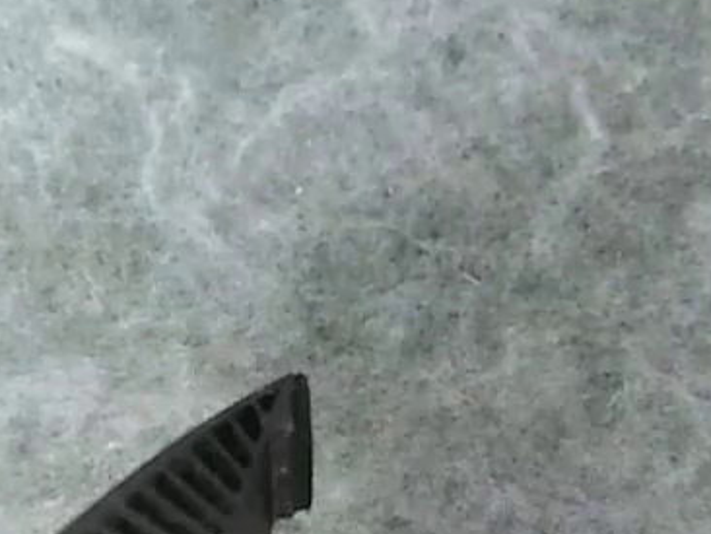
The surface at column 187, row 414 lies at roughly 139 mm from the camera.
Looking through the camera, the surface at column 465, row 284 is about 138 mm away.
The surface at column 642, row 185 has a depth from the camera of 137 mm.
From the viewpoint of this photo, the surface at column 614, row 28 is 134 mm away.
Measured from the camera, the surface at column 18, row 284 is 136 mm away.
